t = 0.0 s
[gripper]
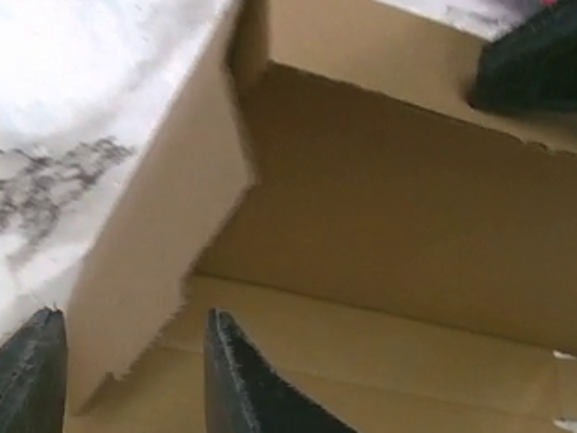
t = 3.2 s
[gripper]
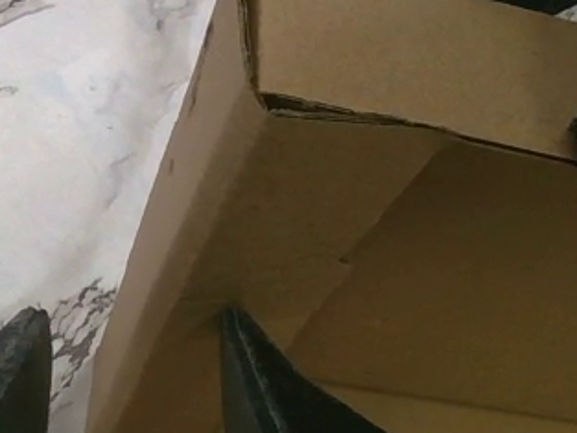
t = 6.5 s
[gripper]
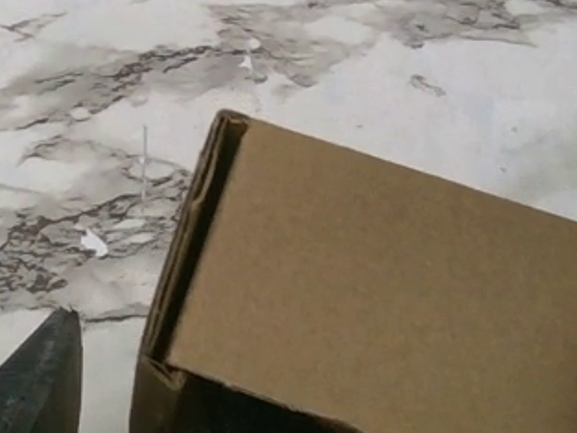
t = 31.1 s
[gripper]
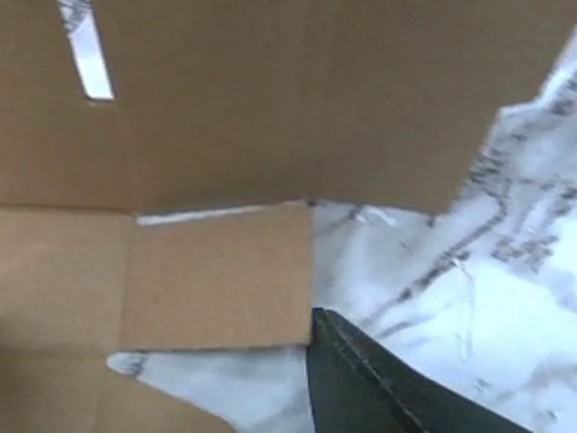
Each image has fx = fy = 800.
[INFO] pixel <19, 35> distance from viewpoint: 11 cm
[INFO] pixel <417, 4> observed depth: 11 cm
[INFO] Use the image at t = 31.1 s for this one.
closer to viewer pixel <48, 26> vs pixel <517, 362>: pixel <48, 26>
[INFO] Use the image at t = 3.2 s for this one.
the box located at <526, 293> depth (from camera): 16 cm
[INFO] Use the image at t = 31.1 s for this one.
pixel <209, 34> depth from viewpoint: 11 cm
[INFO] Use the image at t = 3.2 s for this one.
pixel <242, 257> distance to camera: 13 cm
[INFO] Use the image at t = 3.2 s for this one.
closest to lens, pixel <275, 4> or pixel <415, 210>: pixel <275, 4>
